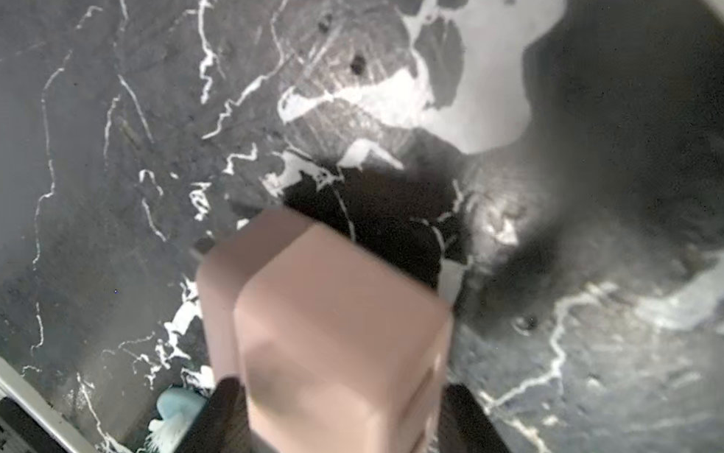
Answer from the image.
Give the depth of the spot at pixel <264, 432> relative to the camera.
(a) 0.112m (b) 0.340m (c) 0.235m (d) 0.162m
(a) 0.112m
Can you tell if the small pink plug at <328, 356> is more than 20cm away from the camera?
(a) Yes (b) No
(b) No
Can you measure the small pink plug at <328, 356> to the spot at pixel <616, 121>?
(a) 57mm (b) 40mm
(a) 57mm
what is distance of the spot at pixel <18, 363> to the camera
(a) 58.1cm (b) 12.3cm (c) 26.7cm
(c) 26.7cm
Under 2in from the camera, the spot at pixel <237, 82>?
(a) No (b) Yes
(a) No
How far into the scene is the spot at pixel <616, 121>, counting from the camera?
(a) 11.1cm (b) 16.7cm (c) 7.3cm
(c) 7.3cm
